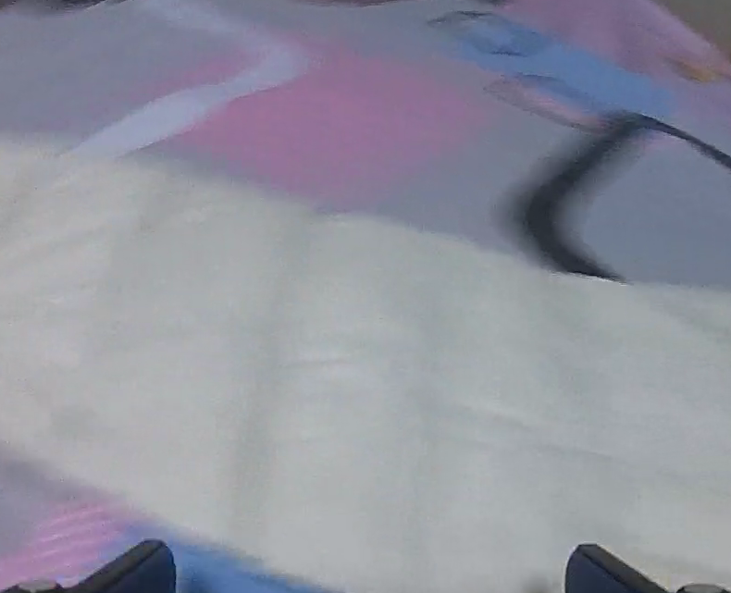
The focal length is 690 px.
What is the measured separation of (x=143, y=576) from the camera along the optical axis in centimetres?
12.0

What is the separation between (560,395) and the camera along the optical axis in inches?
9.52

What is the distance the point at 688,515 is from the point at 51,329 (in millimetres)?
223

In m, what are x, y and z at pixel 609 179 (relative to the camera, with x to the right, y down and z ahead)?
(0.145, -0.073, 0.392)

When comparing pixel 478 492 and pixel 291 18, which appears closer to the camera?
pixel 478 492

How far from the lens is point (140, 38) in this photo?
387 millimetres

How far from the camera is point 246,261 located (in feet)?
0.838

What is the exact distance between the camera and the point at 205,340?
0.733ft

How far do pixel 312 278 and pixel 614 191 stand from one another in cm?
21.5

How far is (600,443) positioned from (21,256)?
0.217 metres

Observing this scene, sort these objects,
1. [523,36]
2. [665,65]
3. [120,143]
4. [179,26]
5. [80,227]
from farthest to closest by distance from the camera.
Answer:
[665,65] → [523,36] → [179,26] → [120,143] → [80,227]

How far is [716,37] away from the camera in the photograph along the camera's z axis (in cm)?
152.7

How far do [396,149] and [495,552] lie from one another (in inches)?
8.86

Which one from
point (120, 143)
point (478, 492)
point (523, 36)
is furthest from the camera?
point (523, 36)

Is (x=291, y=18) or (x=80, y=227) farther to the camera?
(x=291, y=18)

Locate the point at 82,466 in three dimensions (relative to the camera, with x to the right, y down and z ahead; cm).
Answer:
(-8.5, 4.9, 19.0)

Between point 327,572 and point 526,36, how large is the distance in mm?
482

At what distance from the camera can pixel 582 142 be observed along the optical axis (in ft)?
1.372

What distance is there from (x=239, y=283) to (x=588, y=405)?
0.440ft

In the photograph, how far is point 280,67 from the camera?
0.393m

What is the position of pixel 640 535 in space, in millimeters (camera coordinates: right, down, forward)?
(90, 76, 203)

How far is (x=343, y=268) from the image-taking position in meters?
0.264

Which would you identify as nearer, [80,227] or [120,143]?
[80,227]
